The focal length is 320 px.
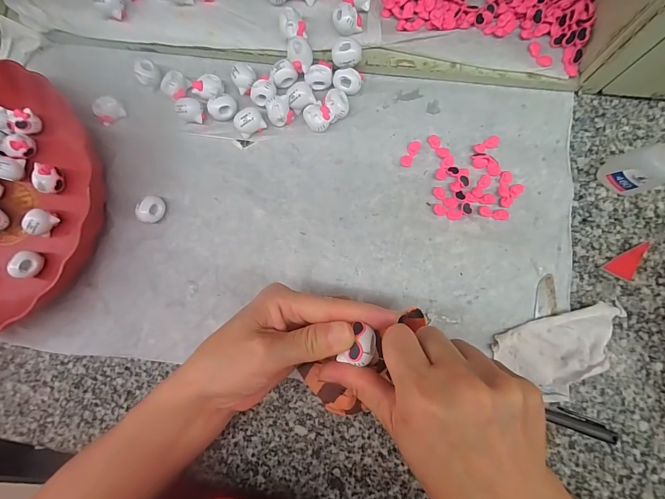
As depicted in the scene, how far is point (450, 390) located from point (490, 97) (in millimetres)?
263

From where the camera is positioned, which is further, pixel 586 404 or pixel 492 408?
pixel 586 404

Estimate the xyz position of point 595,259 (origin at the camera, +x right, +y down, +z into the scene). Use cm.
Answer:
(22.0, 0.8, 26.9)

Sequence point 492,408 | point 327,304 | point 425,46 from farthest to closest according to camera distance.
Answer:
point 425,46 → point 327,304 → point 492,408

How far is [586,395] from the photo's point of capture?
0.258 meters

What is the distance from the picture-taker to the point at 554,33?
0.268m

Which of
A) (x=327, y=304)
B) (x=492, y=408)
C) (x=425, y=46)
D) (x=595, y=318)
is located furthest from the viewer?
(x=425, y=46)

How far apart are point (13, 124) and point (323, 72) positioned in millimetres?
296

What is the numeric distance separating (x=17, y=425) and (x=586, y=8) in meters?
0.613

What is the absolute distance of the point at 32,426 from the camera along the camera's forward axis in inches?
11.48

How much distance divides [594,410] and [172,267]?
14.83 inches

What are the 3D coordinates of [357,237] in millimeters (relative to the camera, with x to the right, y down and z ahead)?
(22, -11, 285)

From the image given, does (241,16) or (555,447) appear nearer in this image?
(555,447)

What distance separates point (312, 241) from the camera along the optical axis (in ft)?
0.936

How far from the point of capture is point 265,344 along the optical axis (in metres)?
0.182

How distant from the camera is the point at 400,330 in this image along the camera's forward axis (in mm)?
184

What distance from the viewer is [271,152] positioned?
29.9cm

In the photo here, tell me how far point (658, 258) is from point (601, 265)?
0.046 m

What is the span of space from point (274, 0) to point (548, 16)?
0.236m

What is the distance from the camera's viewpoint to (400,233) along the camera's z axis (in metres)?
0.282

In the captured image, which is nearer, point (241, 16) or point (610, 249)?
point (610, 249)

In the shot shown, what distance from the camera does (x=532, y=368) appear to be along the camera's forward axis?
25.8cm

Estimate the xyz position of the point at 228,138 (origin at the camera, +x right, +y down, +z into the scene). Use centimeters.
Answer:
(-9.8, -10.5, 30.2)
